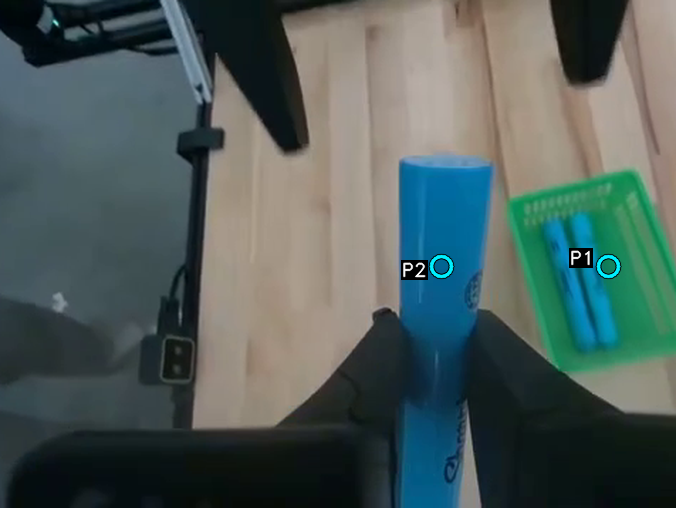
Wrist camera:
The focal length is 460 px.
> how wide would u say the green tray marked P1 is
116 mm.
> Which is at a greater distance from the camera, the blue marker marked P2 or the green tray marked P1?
The green tray.
